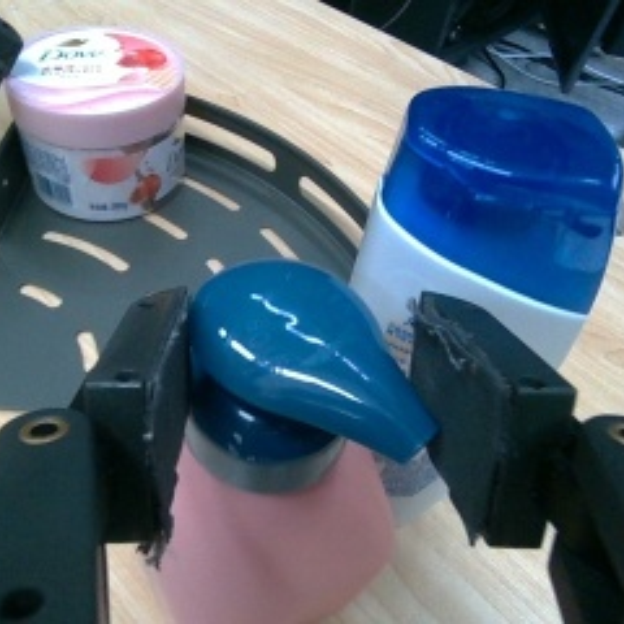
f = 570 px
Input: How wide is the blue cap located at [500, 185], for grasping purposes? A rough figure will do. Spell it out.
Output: Four centimetres.
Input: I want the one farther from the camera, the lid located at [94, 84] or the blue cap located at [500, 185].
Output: The lid.
